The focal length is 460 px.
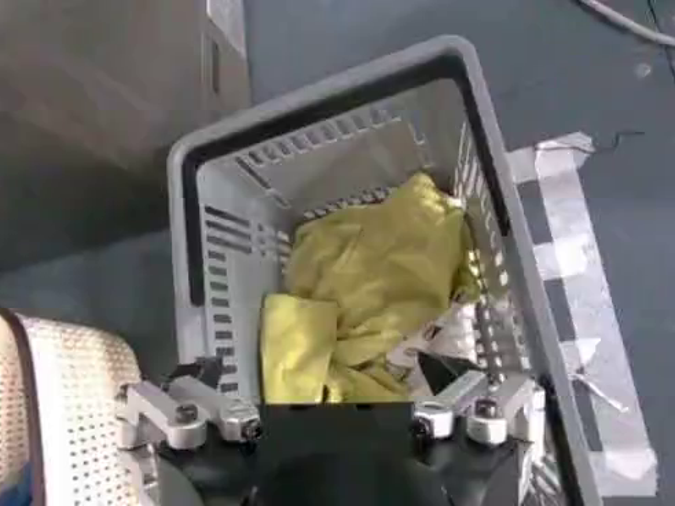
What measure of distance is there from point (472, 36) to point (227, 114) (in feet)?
1.088

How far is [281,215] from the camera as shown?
561 mm

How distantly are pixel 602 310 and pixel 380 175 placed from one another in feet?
0.909

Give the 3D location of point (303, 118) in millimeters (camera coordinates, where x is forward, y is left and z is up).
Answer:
(413, 32, 122)

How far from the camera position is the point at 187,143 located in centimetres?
43.4

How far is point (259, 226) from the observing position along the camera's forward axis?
1.756 ft

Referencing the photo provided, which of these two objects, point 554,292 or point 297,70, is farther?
point 297,70

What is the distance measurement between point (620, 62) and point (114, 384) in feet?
2.391

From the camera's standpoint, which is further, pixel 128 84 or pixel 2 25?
pixel 128 84

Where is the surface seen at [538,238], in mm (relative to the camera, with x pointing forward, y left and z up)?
(529, -226, 16)

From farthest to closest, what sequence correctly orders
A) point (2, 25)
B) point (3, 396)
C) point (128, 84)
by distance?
point (3, 396), point (128, 84), point (2, 25)

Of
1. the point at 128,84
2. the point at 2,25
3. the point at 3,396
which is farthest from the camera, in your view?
the point at 3,396

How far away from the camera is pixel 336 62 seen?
649 mm

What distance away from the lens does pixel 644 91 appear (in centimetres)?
52.2

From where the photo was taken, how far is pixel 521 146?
55.4cm

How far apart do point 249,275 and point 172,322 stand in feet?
0.829

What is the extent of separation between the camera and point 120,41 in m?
0.432

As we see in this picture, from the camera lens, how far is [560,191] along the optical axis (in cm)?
53.1

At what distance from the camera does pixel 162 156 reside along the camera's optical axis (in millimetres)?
517

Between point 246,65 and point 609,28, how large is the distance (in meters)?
0.467

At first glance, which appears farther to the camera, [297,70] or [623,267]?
[297,70]

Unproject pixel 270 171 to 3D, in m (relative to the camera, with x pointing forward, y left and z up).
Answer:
(0.482, 0.073, 0.087)

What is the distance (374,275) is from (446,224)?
9.4cm
